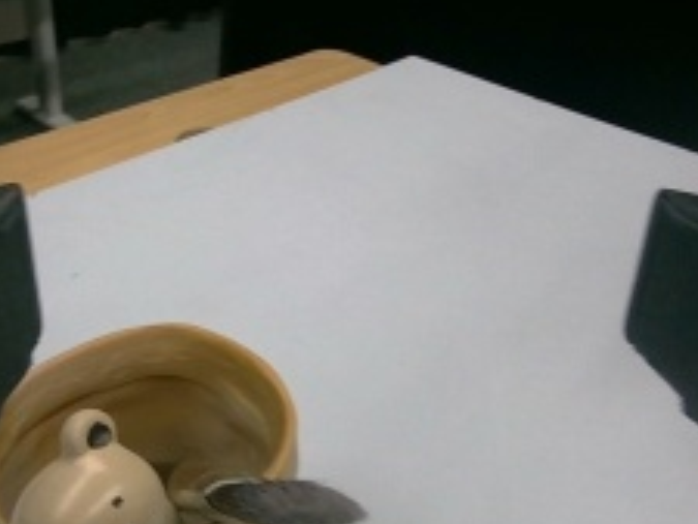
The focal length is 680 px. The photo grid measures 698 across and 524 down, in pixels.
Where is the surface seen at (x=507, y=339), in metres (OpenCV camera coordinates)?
(0.074, 0.037, 0.328)

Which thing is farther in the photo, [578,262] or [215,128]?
[215,128]

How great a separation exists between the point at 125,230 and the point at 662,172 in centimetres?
37.8

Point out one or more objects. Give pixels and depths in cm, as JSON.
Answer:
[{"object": "bear cup", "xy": [131, 494], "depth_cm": 11.7}, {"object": "spoon", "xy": [271, 503], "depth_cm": 10.2}]

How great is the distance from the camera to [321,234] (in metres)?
0.378

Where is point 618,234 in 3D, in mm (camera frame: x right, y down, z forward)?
(161, -17, 422)

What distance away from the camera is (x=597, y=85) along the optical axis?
0.935m

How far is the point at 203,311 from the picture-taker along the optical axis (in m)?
0.312

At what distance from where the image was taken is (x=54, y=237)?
0.339 metres

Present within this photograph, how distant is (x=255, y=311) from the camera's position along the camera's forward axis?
0.317 m

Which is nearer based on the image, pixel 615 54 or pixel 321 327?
pixel 321 327

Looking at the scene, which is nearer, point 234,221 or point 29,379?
point 29,379

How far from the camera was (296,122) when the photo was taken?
0.496 meters

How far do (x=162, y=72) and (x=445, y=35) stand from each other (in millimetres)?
1426

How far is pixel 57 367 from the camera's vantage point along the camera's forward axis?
0.560 feet

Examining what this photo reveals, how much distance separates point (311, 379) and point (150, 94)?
2.010 m

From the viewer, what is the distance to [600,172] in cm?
49.2

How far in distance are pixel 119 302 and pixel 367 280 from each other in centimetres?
12.4
